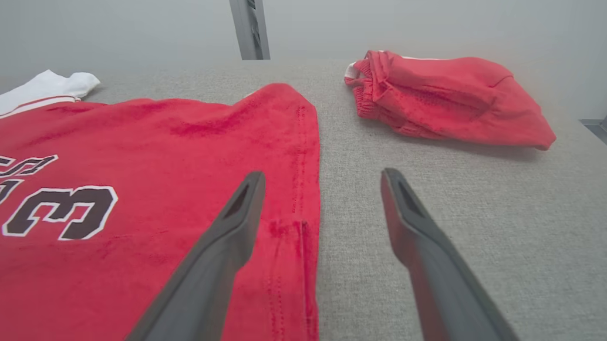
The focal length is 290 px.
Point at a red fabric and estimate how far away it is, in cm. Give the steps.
Location: (458, 99)
Edges: (353, 87), (538, 106)
Size in the image = sqrt((538 - 353)^2 + (106 - 87)^2) = 186 px
True size ≈ 15.6 cm
Depth = focal length * true size / size in the image = 290 * 15.6 / 186 = 24.3 cm
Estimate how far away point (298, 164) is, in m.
0.220
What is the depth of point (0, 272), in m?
0.166
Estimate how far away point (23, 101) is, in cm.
30.6
